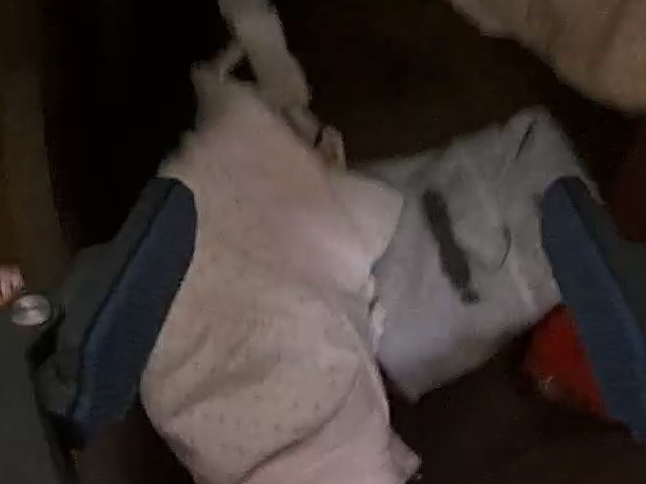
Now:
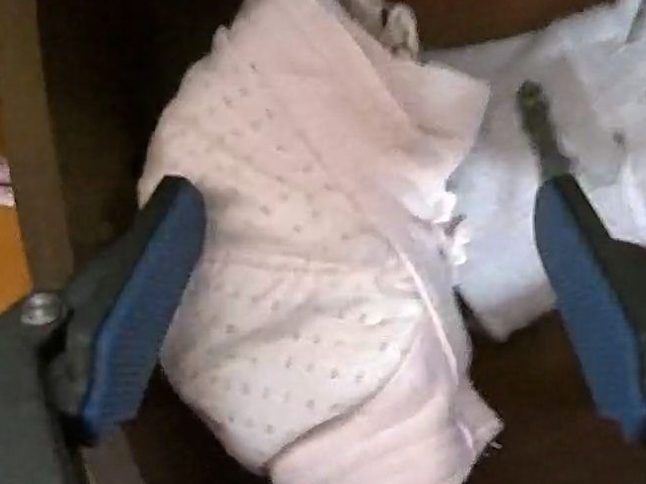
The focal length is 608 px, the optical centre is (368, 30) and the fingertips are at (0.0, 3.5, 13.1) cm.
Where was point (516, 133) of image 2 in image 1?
[421, 231]
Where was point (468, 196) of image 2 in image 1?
[385, 282]
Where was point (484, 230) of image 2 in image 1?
[396, 310]
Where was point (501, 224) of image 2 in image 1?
[409, 306]
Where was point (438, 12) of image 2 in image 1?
[359, 134]
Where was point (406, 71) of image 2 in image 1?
[338, 177]
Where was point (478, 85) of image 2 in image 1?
[394, 191]
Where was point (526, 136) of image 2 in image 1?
[430, 233]
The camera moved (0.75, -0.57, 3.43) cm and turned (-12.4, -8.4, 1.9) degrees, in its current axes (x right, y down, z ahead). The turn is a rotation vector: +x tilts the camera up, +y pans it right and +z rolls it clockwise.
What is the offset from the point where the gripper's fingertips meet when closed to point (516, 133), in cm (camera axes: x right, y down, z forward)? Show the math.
In image 1: (421, 231)
Lens distortion: too large to triangulate
Estimated depth ≈ 14.5 cm
Right of the camera = (x − centre x) × depth ÷ focal length = (516 − 368) × 14.5 ÷ 608 = 3.5 cm
Down from the camera = (y − centre y) × depth ÷ focal length = (133 − 30) × 14.5 ÷ 608 = 2.5 cm
Offset = (right, down, depth) − fingertips = (3.5, 2.5, 14.5) − (0.0, 3.5, 13.1) = (3.5, -1.0, 1.4) cm
Would the fingertips close on that exact spot? no
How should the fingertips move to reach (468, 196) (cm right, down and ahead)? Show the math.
In image 1: (385, 282)
Lens distortion: too large to triangulate
Estimated depth ≈ 14.2 cm
Right of the camera = (x − centre x) × depth ÷ focal length = (468 − 368) × 14.2 ÷ 608 = 2.3 cm
Down from the camera = (y − centre y) × depth ÷ focal length = (196 − 30) × 14.2 ÷ 608 = 3.9 cm
Offset = (right, down, depth) − fingertips = (2.3, 3.9, 14.2) − (0.0, 3.5, 13.1) = (2.3, 0.4, 1.1) cm
Would the fingertips close on that exact spot? maybe
